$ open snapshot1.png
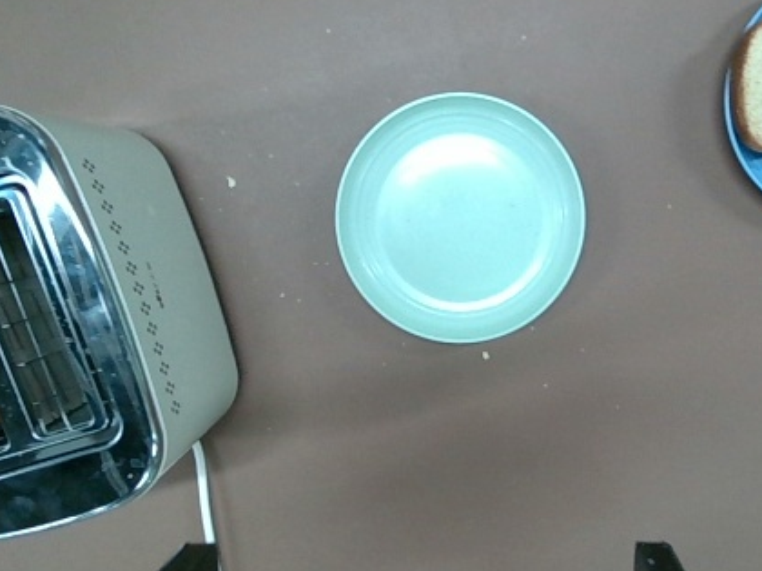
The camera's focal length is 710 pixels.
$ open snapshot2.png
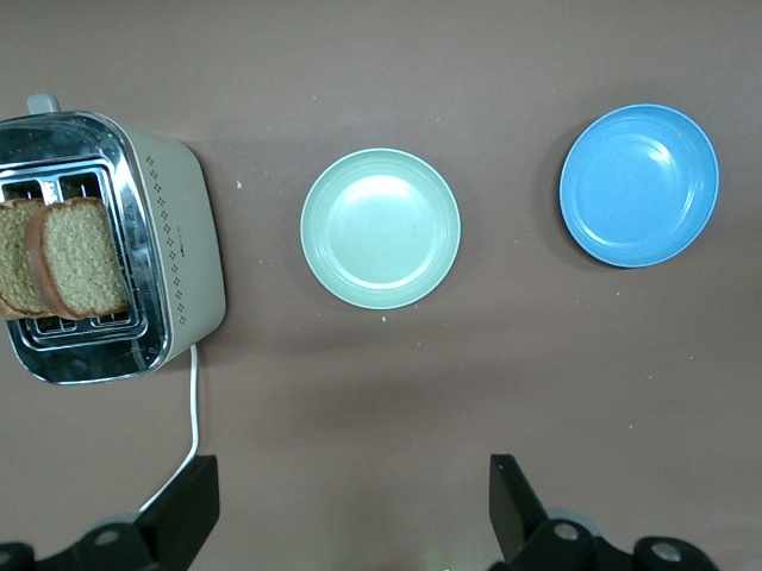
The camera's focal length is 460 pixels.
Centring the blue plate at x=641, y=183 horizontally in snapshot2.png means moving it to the left.
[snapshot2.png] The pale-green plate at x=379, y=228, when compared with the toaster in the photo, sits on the right.
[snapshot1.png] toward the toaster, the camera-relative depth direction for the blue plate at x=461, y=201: closer
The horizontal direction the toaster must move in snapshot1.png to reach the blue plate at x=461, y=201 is right.
